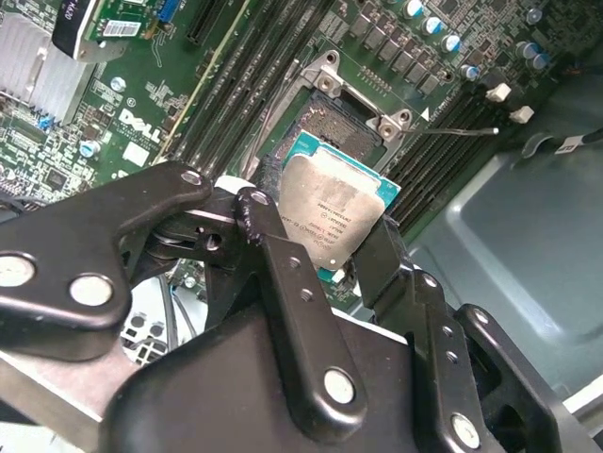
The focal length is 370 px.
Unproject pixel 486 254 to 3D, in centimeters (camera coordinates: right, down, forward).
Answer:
(10.4, 1.7, 20.6)

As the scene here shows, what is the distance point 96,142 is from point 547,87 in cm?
28.0

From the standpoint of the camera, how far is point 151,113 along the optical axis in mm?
226

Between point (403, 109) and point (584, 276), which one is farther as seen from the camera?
point (403, 109)

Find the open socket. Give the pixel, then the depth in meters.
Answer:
(334,113), 0.224 meters

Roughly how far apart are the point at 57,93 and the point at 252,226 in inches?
7.27

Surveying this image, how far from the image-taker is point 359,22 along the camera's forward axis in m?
0.200

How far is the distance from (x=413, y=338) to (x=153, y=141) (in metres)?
0.201

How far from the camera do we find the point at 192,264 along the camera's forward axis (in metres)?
0.274

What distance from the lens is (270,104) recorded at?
0.732 feet

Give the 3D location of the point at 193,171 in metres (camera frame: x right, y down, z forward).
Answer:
(-0.031, -0.015, 0.107)

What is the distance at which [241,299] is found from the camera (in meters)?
0.092

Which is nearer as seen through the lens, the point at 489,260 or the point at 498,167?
the point at 489,260

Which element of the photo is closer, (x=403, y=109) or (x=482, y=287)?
(x=482, y=287)

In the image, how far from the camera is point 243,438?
0.053 m

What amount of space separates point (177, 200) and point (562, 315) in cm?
15.7

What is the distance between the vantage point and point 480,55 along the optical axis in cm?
21.1

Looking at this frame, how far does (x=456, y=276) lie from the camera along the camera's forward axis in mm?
214

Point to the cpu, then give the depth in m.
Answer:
(334,212), 0.144 m
